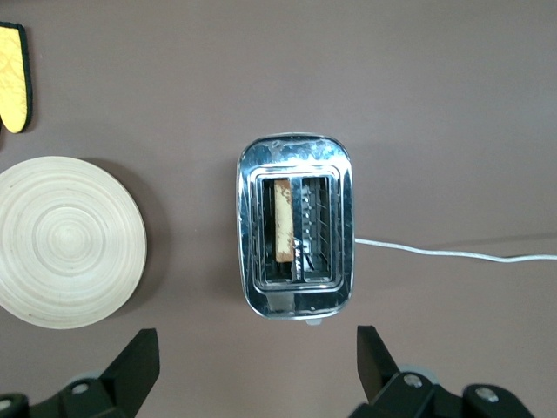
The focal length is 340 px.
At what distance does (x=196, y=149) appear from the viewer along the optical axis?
0.612m

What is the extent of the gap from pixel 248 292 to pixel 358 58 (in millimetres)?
451

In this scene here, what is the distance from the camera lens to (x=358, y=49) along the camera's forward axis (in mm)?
603

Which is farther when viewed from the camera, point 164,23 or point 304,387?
point 304,387

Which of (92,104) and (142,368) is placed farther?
(92,104)

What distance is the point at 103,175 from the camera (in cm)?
57.5

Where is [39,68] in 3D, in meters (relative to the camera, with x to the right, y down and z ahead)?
(-0.428, -0.252, 0.592)

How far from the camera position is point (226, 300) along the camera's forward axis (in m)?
0.638

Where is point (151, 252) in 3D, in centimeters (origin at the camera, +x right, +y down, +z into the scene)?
(-24.1, 8.0, 63.0)

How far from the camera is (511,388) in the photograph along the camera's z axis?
66.8 cm

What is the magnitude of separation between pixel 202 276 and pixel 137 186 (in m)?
0.205

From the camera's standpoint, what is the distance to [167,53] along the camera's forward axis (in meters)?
0.595

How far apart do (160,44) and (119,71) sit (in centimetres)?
8.8

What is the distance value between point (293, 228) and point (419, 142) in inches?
13.20

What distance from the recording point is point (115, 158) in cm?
61.2

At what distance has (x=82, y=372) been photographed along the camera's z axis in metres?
0.647

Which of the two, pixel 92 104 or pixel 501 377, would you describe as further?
pixel 501 377

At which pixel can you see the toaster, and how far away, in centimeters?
[258,296], 45.1 centimeters
